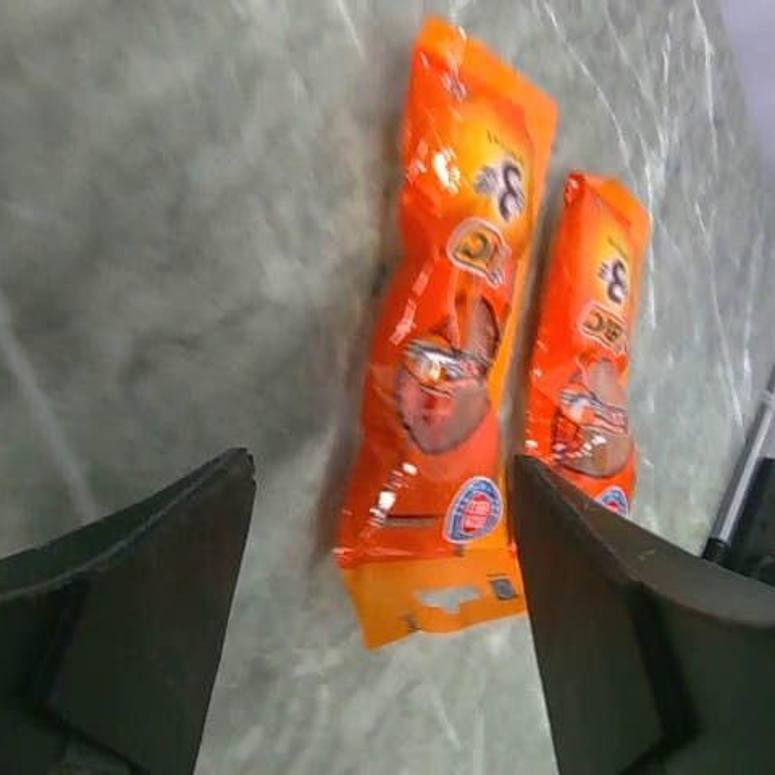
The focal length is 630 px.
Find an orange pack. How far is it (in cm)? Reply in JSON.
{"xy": [425, 533], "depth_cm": 19.1}
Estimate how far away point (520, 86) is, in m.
0.208
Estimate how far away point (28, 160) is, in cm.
13.6
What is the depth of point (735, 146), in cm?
39.1
